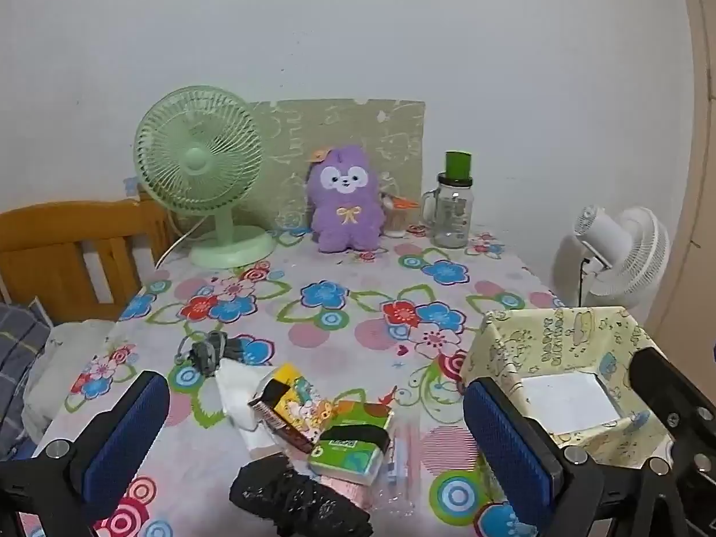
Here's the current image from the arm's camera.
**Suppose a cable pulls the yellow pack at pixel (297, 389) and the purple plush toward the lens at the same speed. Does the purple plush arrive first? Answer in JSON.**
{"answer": "no"}

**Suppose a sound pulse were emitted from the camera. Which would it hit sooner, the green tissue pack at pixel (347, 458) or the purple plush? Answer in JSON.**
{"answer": "the green tissue pack"}

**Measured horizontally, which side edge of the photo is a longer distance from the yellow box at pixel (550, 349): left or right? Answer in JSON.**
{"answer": "left"}

